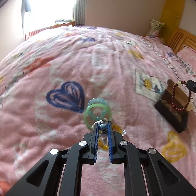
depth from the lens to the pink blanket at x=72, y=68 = 35 centimetres
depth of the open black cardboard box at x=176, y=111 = 28 centimetres
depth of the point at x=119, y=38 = 79 centimetres
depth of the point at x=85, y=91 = 29 centimetres
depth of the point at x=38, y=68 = 34 centimetres
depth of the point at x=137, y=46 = 67 centimetres
